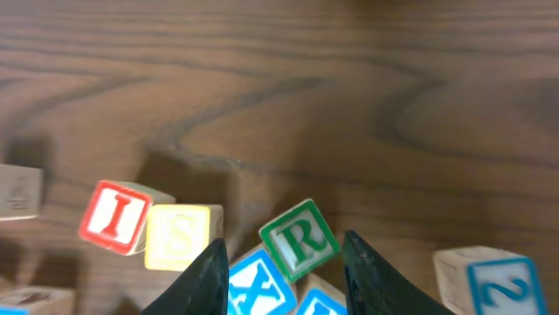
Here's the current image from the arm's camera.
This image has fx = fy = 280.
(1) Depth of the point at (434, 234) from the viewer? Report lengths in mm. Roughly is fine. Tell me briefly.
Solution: 162 mm, roughly.
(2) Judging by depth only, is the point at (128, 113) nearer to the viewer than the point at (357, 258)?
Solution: no
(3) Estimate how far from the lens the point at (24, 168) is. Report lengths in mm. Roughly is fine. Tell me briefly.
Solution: 170 mm, roughly.
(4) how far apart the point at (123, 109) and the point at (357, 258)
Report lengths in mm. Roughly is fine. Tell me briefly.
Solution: About 171 mm.
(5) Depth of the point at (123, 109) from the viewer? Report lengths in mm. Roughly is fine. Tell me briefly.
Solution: 182 mm.
